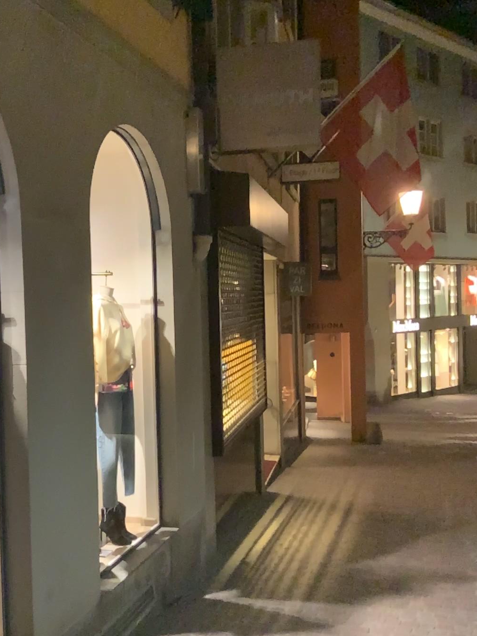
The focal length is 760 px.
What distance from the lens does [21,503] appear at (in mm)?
3348

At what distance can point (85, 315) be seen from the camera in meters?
3.66

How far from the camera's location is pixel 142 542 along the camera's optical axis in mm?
4745

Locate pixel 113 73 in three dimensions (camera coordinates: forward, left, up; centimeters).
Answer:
(426, 71, 139)

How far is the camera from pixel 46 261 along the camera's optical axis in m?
3.44

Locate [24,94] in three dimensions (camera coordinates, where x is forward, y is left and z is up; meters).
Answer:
(3.32, 0.95, 1.00)

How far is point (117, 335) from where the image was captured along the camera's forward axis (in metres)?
4.81

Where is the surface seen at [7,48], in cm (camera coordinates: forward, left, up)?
(316, 98, 115)

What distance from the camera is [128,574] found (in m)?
4.42

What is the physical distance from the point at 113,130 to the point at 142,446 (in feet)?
6.70

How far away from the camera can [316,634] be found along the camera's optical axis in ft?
14.2

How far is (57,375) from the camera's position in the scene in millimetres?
3470

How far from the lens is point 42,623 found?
10.9 feet
